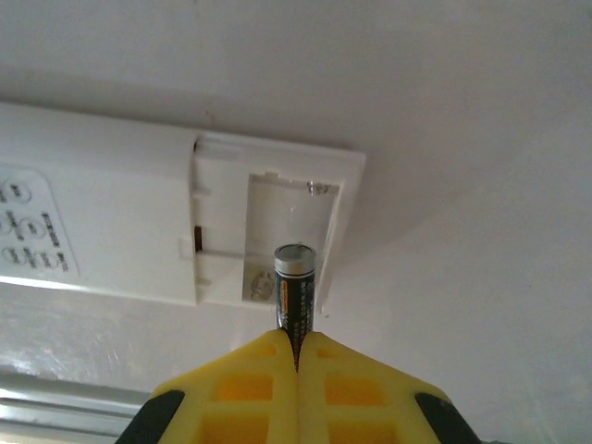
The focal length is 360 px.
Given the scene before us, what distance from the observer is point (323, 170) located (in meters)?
0.082

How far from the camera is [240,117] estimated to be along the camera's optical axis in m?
0.086

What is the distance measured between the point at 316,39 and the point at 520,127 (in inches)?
2.01

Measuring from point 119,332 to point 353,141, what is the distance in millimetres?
119

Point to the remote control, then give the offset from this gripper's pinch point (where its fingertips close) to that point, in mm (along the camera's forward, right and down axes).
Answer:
(111, 231), offset (-5, -46, -31)

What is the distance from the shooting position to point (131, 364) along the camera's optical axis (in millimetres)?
159

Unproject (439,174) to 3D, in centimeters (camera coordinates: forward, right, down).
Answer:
(9.2, 3.7, -1.2)

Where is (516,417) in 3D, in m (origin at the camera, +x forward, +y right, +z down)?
(0.168, 0.104, 0.092)

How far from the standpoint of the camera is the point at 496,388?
6.06 inches

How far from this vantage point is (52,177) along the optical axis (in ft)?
0.262

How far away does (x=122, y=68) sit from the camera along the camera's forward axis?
0.081m

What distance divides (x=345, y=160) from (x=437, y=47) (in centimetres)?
3.0

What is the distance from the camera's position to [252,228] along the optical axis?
0.091 metres

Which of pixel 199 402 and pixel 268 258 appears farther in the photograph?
pixel 268 258

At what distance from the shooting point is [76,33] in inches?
3.01

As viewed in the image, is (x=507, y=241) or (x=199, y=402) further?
(x=507, y=241)

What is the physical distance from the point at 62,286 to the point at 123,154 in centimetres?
5.0

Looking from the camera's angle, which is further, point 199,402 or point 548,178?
point 548,178
